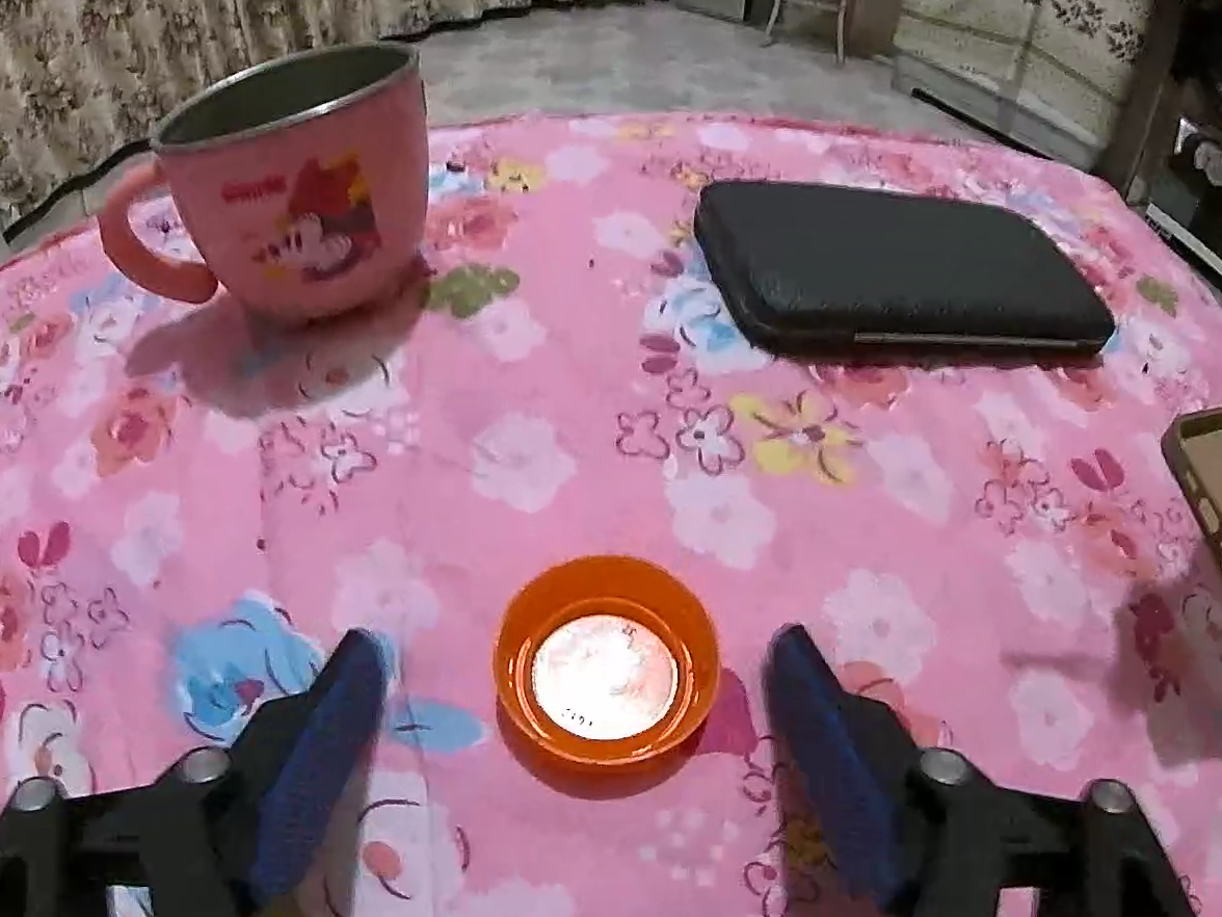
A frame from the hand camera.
(1) Asked which side of the orange bottle cap seen at 606,688 the pink mug is on, which answer would be a lie, left or right?
A) left
B) right
Solution: B
(2) Sliding a ruler held flat across the picture from its bottom edge upward, which of the orange bottle cap seen at 606,688 or the pink mug does the ruler reach first?
A) the orange bottle cap
B) the pink mug
Solution: A
(3) With x increasing rightward, is the step dx from the black case seen at 895,272 to the image centre positive?
A) yes
B) no
Solution: B
(4) Which side edge of the frame is the pink mug farthest from: right or left?
A) left
B) right
Solution: B
(5) If you cut the picture in two and binned the half without the part of the black case seen at 895,272, which half, right or left, did you bin?
A) left
B) right
Solution: A
